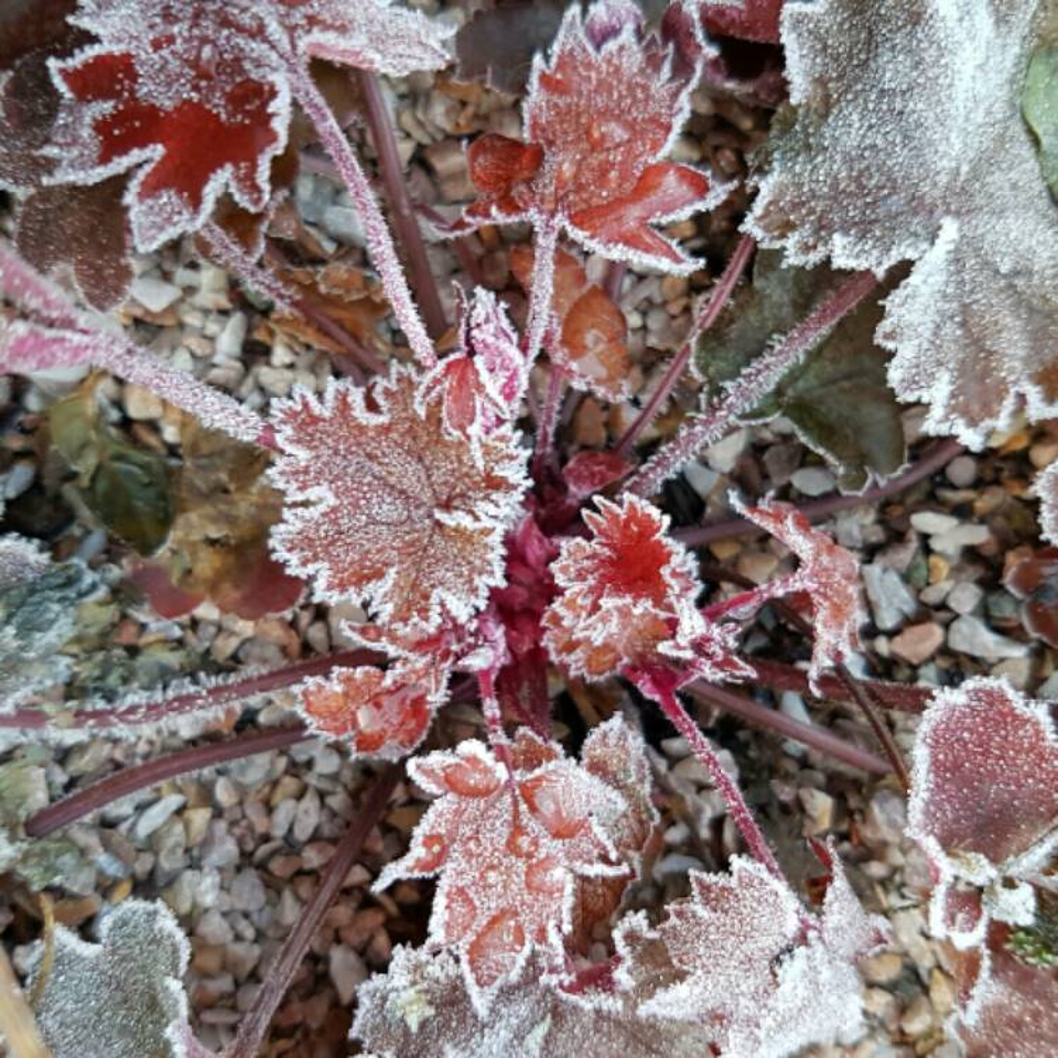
> What's the range from the camera to the spot at pixel (580, 76)? Use a full sentence.
In camera coordinates, the spot at pixel (580, 76) has a depth of 0.245 m.
> Need depth of the green leaf at (824, 374) from the camera. Use a full sentence.
The range from the camera to the green leaf at (824, 374) is 0.287 m.
> Looking at this photo, what's the depth of the pebble at (982, 641)? Use a full sentence.
The pebble at (982, 641) has a depth from the camera of 0.305 m.
